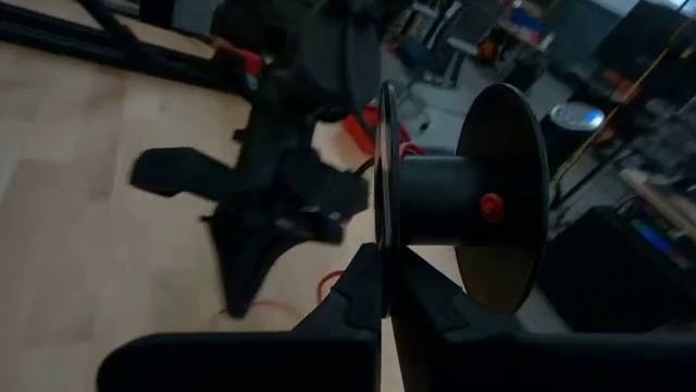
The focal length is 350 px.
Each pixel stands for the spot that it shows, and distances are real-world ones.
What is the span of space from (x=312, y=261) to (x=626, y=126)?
259.4 centimetres

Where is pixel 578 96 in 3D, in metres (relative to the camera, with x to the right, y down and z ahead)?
(1.632, -0.726, 2.513)

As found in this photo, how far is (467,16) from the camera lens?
2.74 metres

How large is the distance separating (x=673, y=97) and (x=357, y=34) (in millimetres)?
2634

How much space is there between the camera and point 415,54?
274.9 centimetres

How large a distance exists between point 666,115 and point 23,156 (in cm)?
282.4

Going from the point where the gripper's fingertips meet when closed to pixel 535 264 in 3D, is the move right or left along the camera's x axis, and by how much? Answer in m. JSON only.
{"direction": "right", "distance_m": 0.042}

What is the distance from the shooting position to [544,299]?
2056 millimetres

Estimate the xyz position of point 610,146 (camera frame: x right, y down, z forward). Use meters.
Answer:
(1.812, -0.356, 2.438)

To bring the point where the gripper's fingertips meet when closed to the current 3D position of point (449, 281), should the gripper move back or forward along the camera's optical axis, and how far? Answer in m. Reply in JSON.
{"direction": "back", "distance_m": 0.031}

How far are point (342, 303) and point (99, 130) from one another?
1.660ft

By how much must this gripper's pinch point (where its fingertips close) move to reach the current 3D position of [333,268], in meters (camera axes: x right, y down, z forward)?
(-0.034, 0.074, 0.355)

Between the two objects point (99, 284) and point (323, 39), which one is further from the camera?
point (99, 284)

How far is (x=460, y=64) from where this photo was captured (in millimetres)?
2756

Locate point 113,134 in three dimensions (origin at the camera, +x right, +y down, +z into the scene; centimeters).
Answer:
(-30.6, -8.1, 45.1)

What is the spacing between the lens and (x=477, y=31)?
9.008ft

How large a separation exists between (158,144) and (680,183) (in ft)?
9.35

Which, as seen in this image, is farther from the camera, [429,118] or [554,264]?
[429,118]

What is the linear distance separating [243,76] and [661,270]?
2.03 meters

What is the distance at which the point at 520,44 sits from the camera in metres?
5.24

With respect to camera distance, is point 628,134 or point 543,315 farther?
point 628,134

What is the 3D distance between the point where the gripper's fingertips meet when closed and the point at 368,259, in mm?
20

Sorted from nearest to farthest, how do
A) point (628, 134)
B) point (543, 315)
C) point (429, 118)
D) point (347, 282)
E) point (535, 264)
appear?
point (347, 282) < point (535, 264) < point (543, 315) < point (628, 134) < point (429, 118)

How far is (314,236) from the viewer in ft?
1.00

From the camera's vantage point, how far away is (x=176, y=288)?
35.1cm

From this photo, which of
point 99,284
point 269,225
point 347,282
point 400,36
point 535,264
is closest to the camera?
point 347,282

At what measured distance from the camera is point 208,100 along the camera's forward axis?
0.59 m
